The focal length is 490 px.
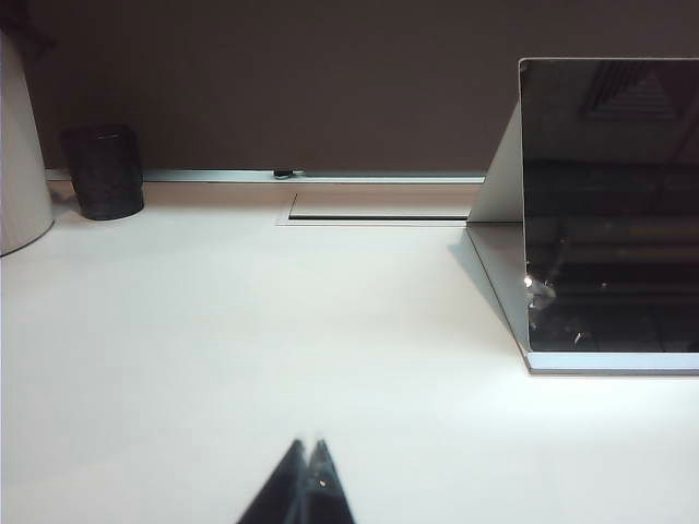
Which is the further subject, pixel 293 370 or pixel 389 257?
pixel 389 257

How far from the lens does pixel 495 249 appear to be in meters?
0.528

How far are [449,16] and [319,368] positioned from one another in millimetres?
472

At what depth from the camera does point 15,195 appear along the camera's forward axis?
0.512m

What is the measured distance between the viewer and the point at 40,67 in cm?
64.4

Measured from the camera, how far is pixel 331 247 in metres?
0.538

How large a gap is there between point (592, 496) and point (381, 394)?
13.5 cm

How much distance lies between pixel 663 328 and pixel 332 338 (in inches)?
9.87

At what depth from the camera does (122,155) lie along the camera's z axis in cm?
59.4

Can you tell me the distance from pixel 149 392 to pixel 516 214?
0.418 m

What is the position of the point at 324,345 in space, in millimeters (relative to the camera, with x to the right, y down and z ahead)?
(-26, 64, 385)

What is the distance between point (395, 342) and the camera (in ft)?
1.274

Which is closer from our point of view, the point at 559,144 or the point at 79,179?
the point at 559,144

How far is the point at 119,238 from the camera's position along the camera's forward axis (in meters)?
0.558

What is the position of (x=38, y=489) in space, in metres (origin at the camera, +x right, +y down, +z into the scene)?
(-0.176, 0.124, 0.272)

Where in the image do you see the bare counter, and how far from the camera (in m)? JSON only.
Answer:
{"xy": [218, 326], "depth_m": 0.408}

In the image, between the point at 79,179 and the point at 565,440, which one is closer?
the point at 565,440

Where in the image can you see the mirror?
(611, 209)

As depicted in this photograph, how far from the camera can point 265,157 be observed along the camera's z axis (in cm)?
70.4
